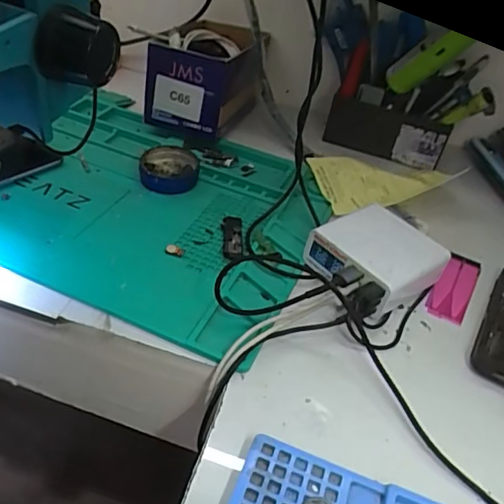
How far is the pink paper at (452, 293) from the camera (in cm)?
48.6
